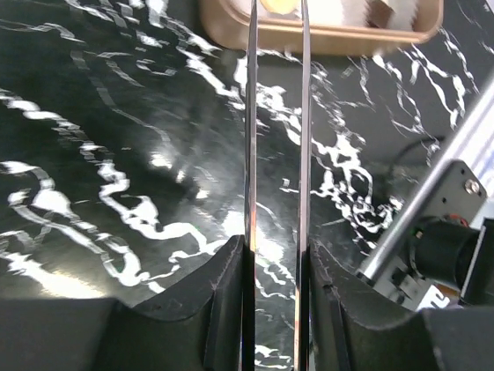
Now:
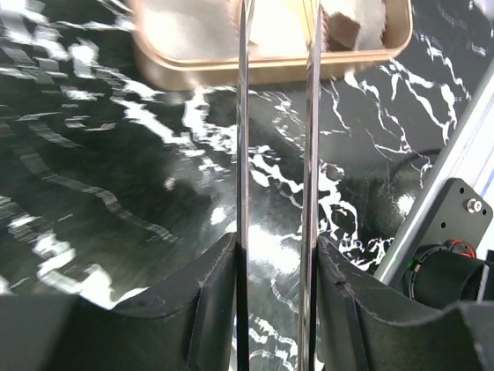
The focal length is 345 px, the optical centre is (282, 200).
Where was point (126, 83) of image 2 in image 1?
[189, 35]
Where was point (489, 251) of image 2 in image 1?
[485, 219]
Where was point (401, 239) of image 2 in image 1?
[406, 209]
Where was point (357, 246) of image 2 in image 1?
[368, 209]
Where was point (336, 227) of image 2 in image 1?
[353, 190]
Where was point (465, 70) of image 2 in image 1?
[475, 65]
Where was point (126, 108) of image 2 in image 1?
[188, 58]
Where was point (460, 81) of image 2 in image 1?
[470, 75]
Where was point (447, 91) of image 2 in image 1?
[458, 82]
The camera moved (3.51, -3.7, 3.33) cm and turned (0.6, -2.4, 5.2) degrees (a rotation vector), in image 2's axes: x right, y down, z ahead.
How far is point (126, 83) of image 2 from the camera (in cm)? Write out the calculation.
Same point in image 1: (189, 35)
Lens distortion: small
Without the rotation = (189, 35) rotated by (-0.6, 2.4, -5.2) degrees = (191, 50)
Parallax in x = 191 - 126 = 65 px
Pixels from centre = 191 - 282 = -91 px
Depth = (focal length * move right - pixels from centre * move ahead) / parallax = (345 * 3.51 - (-91) * 3.33) / 65 = (1210.95 - (-303.03)) / 65 = 1513.98 / 65 = 23.3 cm
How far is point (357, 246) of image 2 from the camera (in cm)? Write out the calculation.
Same point in image 1: (368, 209)
Lens distortion: small
Without the rotation = (368, 209) rotated by (-0.6, 2.4, -5.2) degrees = (384, 204)
Parallax in y = 204 - 246 = -42 px
Pixels from centre = 204 - 200 = 4 px
Depth = (focal length * move down - pixels from centre * move ahead) / parallax = (345 * (-3.7) - 4 * 3.33) / (-42) = (-1276.5 - 13.32) / (-42) = -1289.82 / (-42) = 30.7 cm
